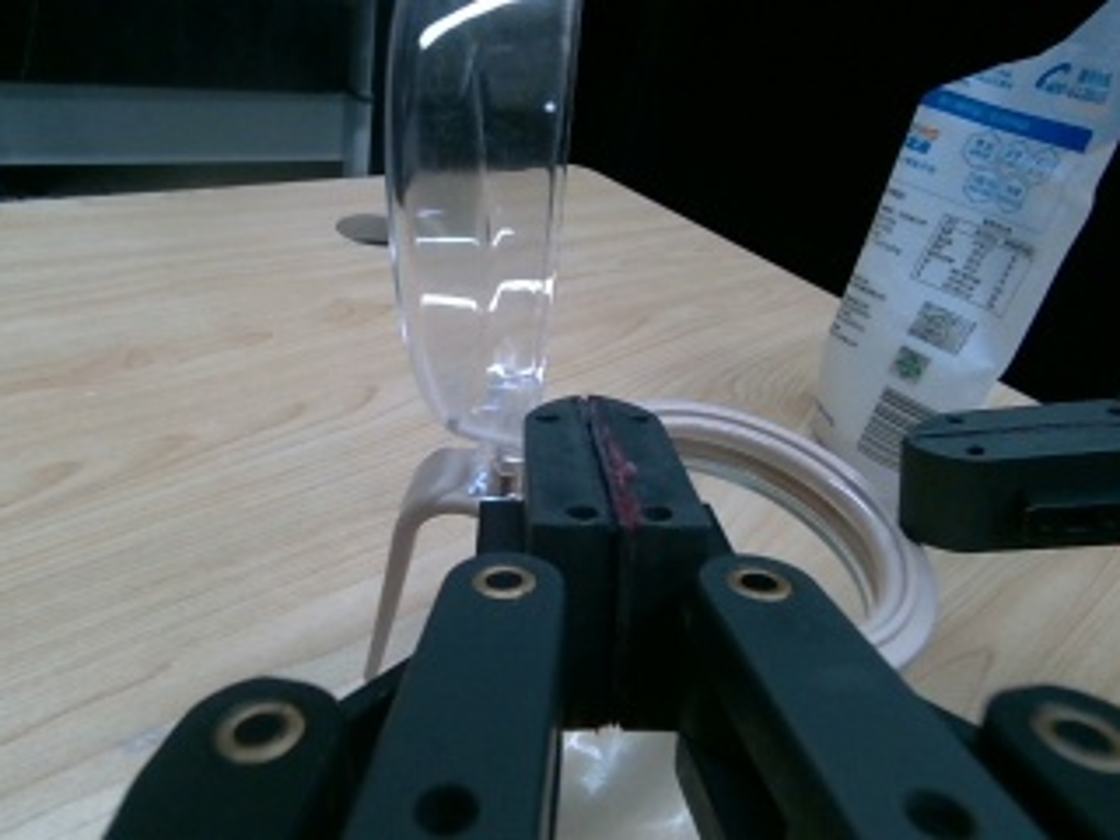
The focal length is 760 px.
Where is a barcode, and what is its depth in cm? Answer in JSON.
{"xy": [883, 432], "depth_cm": 31.6}
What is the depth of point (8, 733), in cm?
18.3
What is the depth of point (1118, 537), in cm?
13.8
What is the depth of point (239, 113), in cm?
154.7
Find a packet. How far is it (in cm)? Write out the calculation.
Location: (1020, 127)
Endpoints: (884, 194), (1059, 267)
Apparent size = sqrt((1059 - 884)**2 + (267 - 194)**2) = 190 px
Physical size ~ 7.0 cm
Depth = focal length * physical size / apparent size = 760 * 7.0 / 190 = 28.0 cm
